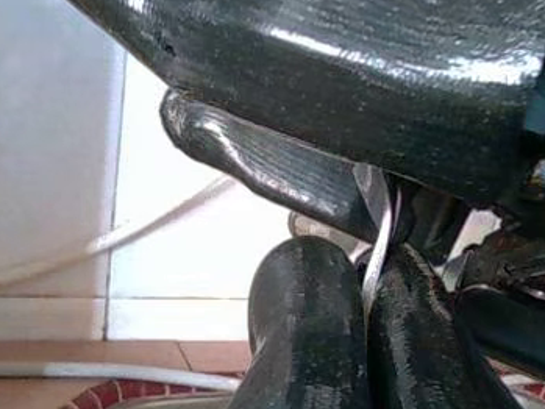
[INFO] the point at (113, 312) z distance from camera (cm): 51.1
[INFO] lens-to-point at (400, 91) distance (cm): 6.9
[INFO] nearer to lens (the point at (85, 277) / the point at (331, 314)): point at (331, 314)
